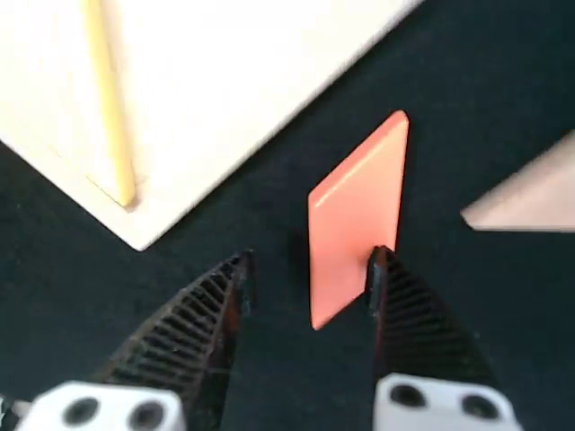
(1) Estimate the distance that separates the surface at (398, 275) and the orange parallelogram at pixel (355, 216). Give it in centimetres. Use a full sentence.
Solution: A string stretched from the surface at (398, 275) to the orange parallelogram at pixel (355, 216) would measure 2.2 centimetres.
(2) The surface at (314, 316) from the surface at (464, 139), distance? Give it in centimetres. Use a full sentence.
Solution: The surface at (314, 316) and the surface at (464, 139) sit about 7.8 centimetres from each other.
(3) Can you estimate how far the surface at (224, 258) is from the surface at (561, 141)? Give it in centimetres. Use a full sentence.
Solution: distance from the surface at (561, 141) to the surface at (224, 258) is roughly 10.7 centimetres
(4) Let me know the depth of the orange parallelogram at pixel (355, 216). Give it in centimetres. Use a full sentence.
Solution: The depth at the orange parallelogram at pixel (355, 216) is 12.4 centimetres.
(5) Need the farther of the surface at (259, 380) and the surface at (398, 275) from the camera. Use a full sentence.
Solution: Between the surface at (259, 380) and the surface at (398, 275), the one lying at greater depth is the surface at (259, 380).
